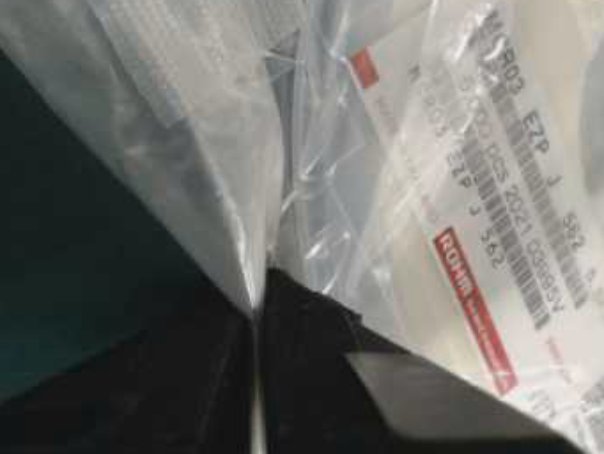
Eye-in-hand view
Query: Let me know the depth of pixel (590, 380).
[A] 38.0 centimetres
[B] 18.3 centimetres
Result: B
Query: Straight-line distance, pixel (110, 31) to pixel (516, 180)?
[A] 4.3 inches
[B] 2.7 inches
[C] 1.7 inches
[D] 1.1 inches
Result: B
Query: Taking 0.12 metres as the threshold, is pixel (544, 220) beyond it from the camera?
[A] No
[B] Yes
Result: B
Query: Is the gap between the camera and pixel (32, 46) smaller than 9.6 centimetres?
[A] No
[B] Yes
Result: A
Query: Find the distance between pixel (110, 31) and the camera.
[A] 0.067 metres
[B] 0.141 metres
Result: B
